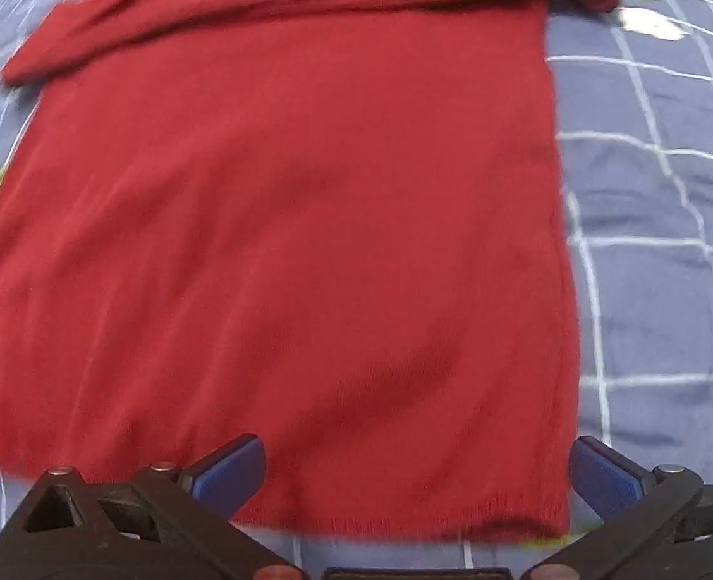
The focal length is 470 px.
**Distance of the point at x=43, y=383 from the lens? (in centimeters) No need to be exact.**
22 cm

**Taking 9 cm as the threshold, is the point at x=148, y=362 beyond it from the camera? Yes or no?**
yes

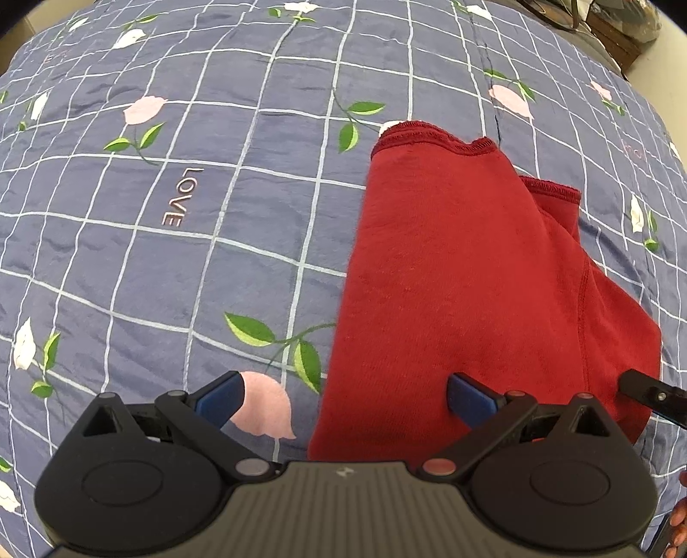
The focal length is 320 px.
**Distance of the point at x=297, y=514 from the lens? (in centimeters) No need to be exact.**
5 cm

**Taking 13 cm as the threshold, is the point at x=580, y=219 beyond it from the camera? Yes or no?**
yes

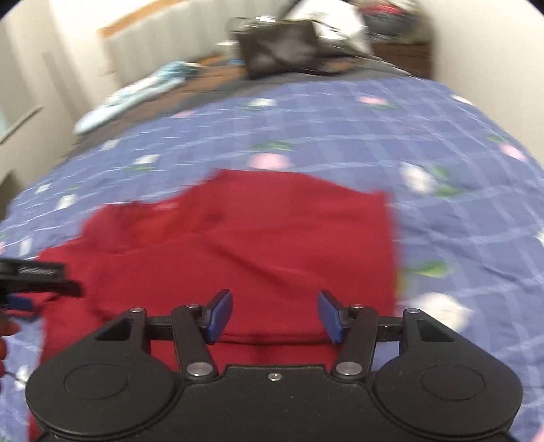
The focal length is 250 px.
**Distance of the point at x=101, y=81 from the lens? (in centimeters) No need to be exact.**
141 cm

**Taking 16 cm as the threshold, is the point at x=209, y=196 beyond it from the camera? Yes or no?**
yes

